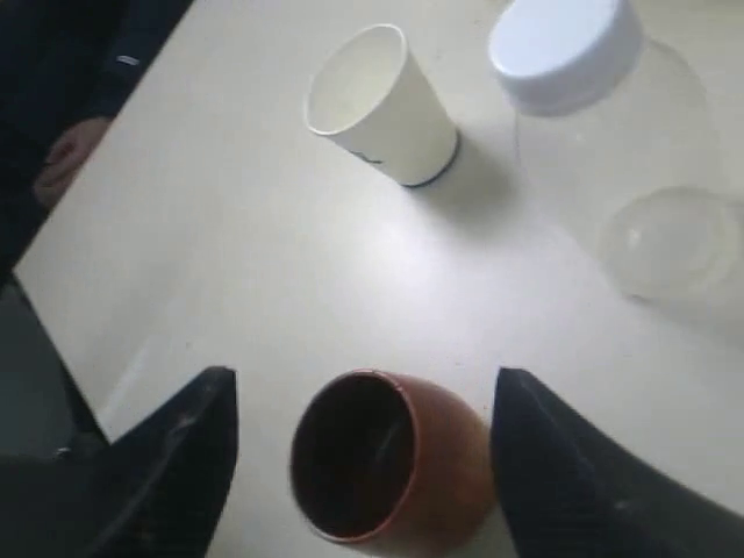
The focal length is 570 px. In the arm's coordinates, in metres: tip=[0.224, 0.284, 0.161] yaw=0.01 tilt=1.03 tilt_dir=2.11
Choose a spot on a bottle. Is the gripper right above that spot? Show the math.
Bottle: at (616, 133)
Where the gripper would land: (625, 482)
Error right in the picture ≈ 0.049 m
Error up in the picture ≈ 0.081 m
Picture right, in the arm's axes = (cos(yaw), sin(yaw)) = (cos(0.01), sin(0.01)) = (1.000, 0.010)
Picture up, in the arm's axes = (-sin(yaw), cos(yaw)) = (-0.010, 1.000)
Move = error right * picture right + error up * picture up = 0.049 * (1.000, 0.010) + 0.081 * (-0.010, 1.000) = (0.048, 0.081) m
Goal = tip + move = (0.224, 0.284) + (0.048, 0.081) = (0.272, 0.365) m
Distance to move = sqrt(0.048^2 + 0.081^2) = 0.094 m
Lined up (within 0.02 m)? 0.094 >= 0.02, so no
